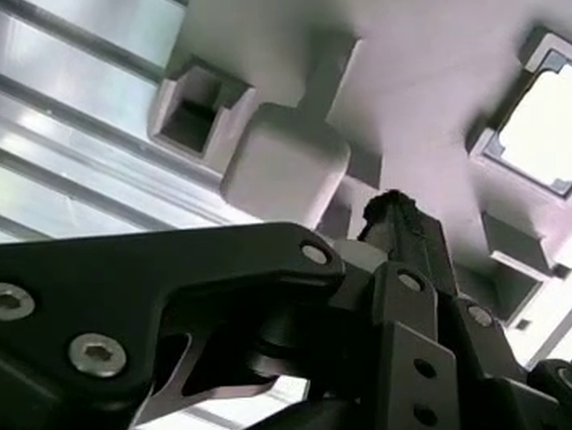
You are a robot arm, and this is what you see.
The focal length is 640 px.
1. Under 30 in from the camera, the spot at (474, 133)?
Yep
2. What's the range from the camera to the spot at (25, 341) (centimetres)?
7.5 cm
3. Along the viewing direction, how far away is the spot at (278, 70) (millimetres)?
308 mm
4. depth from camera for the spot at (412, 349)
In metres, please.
0.096 m
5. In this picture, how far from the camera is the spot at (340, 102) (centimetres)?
30.9 cm
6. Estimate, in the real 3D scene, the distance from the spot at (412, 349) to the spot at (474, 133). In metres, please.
0.229 m
